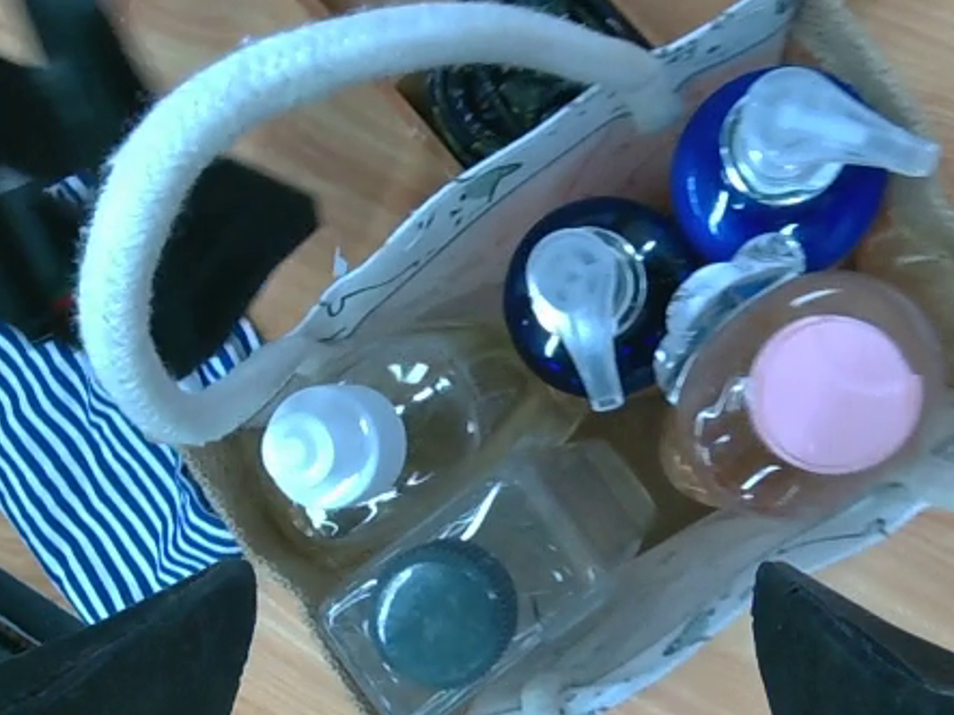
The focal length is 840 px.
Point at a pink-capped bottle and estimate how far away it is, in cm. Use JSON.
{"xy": [804, 382], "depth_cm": 15.5}
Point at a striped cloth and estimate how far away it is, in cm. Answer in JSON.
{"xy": [104, 505], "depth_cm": 41.2}
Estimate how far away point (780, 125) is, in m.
0.176
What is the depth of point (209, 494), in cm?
23.5
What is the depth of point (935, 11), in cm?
32.8
